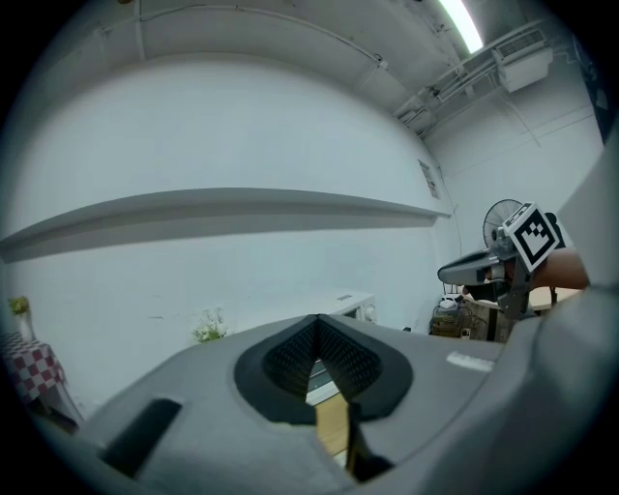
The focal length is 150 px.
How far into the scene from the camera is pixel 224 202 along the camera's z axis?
627 mm

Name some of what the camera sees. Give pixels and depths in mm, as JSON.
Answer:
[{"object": "oven", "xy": [342, 309], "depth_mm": 390}]

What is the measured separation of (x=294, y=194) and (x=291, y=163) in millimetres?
157

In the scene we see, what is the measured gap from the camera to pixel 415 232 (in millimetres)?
1364

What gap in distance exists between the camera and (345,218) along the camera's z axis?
95.7 cm

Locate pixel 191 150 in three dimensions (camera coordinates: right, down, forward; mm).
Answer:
(-532, -414, 455)

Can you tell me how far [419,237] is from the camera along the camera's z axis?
139.0cm

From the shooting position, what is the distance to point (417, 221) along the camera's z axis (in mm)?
1433

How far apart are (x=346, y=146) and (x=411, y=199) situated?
76.3cm

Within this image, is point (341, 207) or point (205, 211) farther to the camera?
point (341, 207)

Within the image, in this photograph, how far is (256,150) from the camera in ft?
1.94

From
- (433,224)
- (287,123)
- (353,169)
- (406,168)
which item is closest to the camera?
(287,123)

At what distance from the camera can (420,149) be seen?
5.633 ft

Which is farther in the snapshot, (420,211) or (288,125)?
(420,211)

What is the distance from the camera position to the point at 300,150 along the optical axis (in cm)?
69.8

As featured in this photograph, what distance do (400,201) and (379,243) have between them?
1.272 ft

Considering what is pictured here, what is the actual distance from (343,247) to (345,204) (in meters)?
0.28

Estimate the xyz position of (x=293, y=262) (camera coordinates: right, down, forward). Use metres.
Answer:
(-0.103, 0.089, 0.748)
